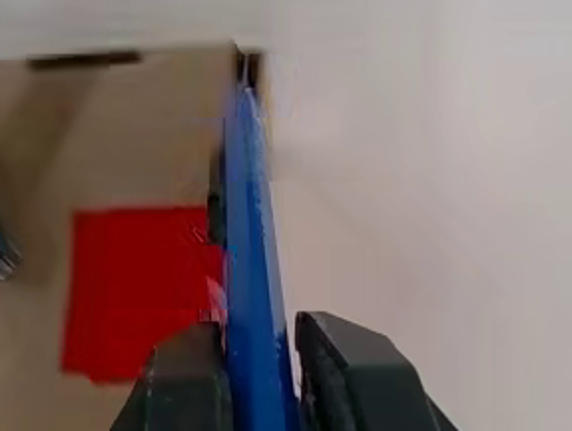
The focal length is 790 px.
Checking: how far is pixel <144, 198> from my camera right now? 7.7 inches.
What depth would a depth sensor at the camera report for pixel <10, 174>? 8.2 inches.
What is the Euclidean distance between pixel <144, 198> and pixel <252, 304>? 4.6 inches.
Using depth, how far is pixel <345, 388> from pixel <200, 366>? 0.6 inches.
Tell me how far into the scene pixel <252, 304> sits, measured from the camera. 3.3 inches.
